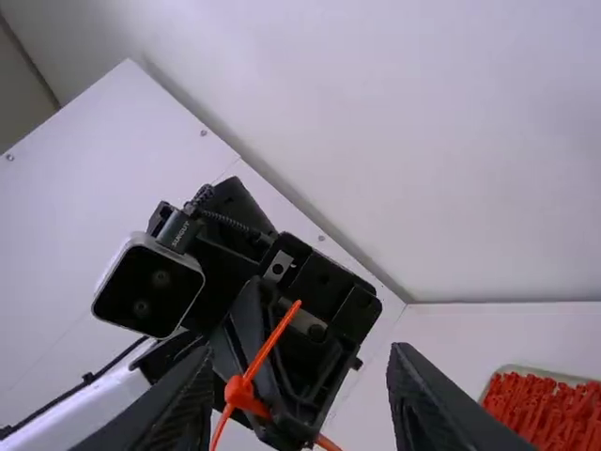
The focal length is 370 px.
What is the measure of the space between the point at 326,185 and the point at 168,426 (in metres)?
0.81

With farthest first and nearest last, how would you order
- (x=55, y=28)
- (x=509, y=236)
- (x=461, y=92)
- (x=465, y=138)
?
(x=55, y=28)
(x=509, y=236)
(x=465, y=138)
(x=461, y=92)

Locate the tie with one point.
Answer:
(264, 352)

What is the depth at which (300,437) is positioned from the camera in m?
0.12

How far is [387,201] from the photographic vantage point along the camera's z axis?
2.445ft

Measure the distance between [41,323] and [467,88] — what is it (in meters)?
0.90

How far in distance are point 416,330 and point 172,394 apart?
90.1 cm

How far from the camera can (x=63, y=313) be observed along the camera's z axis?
78.7cm

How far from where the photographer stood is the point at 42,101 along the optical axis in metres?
2.00

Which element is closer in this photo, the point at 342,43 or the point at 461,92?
the point at 461,92

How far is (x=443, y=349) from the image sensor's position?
0.75 metres

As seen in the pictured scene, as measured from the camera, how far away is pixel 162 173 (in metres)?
0.90

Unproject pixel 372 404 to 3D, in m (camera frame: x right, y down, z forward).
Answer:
(0.155, 0.383, 0.805)

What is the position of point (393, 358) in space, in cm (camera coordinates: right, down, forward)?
(2.2, 3.1, 8.9)

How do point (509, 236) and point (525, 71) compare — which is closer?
point (525, 71)

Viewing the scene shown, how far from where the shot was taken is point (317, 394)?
14.1cm

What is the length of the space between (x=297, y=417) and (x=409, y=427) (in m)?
0.05

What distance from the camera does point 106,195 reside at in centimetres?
85.6
